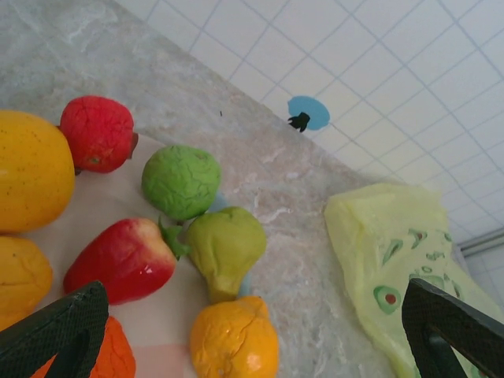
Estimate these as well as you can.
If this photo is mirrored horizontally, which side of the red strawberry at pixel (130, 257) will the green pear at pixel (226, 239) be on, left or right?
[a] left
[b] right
a

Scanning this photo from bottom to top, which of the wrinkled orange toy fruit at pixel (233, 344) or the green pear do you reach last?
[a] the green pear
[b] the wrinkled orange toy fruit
a

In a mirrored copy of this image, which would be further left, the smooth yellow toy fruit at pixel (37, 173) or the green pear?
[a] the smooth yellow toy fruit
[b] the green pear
b

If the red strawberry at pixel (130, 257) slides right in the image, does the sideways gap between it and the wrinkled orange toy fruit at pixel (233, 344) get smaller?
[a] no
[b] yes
b

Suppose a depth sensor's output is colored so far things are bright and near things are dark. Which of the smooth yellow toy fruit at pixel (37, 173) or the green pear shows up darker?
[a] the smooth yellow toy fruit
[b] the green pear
a

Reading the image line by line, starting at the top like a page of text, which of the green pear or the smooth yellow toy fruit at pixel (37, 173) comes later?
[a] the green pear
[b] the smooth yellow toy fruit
a

